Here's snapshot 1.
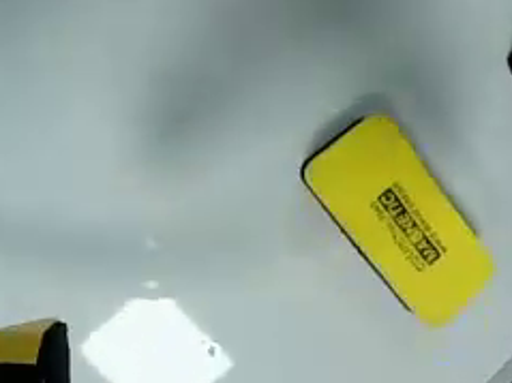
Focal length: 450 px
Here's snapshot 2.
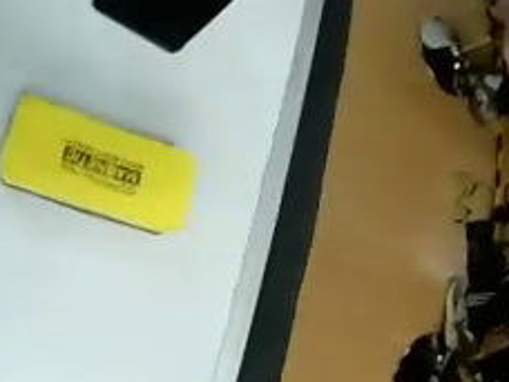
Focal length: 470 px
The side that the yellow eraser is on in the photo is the left.
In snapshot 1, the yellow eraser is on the right.
